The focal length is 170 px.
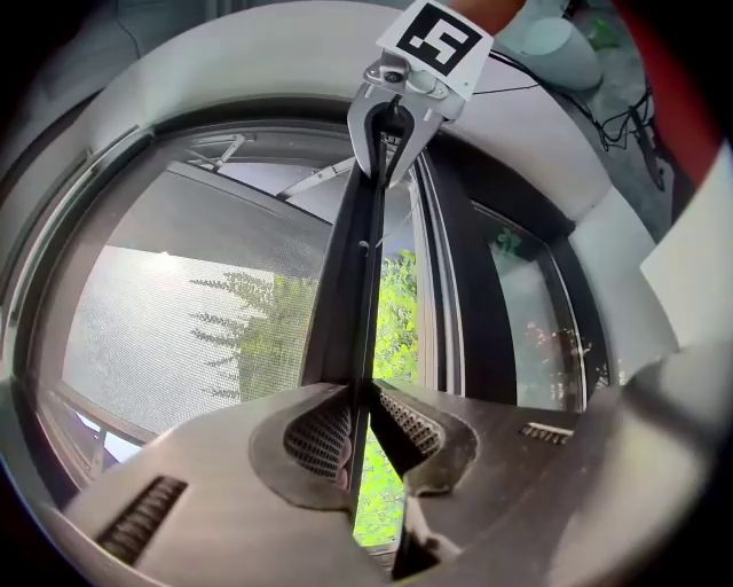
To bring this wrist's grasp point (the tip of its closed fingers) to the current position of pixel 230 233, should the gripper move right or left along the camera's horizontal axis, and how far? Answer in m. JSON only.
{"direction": "left", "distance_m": 0.370}

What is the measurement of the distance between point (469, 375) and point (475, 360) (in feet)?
0.05

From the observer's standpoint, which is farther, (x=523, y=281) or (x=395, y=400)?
(x=523, y=281)

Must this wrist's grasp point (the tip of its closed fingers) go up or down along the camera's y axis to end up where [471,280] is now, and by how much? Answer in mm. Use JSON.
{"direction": "up", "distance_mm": 67}

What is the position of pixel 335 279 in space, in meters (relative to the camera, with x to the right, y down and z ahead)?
(-0.021, -0.010, 0.120)

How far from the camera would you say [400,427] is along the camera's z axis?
0.07m

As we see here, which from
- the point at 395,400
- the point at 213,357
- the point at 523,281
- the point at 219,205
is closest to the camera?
the point at 395,400

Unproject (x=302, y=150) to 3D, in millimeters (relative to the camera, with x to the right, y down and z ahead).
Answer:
(-153, -354, 341)

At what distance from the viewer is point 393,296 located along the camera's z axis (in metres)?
0.63

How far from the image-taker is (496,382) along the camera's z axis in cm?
12.9

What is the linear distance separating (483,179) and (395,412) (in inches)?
22.53

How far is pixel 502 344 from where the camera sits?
0.14m

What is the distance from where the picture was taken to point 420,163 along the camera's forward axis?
26.2 centimetres

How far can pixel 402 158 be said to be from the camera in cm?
16.3

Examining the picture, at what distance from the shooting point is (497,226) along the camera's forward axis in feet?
1.66

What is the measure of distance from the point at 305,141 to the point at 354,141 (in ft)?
0.86

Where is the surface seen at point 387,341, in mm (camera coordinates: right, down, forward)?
(79, 166, 594)

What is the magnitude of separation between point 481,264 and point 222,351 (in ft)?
1.61

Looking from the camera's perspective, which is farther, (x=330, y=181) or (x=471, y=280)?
(x=330, y=181)

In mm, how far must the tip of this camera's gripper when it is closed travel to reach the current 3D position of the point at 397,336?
478

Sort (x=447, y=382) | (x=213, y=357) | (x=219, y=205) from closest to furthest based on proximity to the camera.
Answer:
(x=447, y=382), (x=213, y=357), (x=219, y=205)

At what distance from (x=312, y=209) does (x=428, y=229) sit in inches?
16.81

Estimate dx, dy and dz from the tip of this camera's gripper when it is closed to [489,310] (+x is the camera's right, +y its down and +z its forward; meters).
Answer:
(0.117, -0.037, 0.042)

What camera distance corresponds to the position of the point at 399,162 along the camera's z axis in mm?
166

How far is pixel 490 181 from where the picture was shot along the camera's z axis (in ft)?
1.22

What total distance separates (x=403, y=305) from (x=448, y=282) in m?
0.44

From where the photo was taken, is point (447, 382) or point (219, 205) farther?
point (219, 205)
